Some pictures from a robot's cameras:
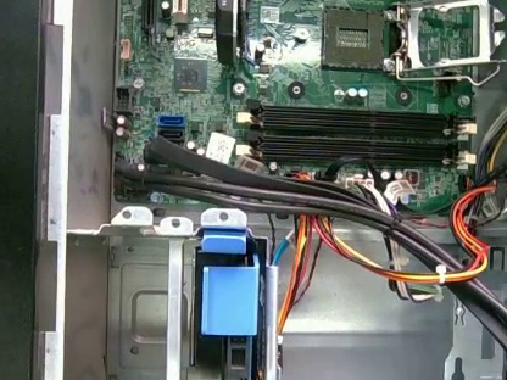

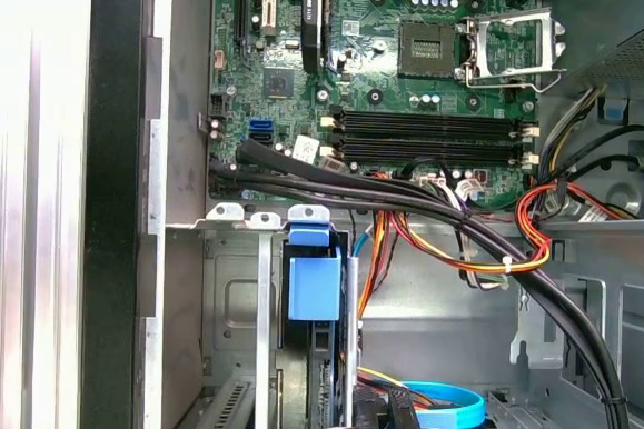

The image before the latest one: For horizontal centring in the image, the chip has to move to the left.
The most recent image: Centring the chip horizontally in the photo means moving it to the left.
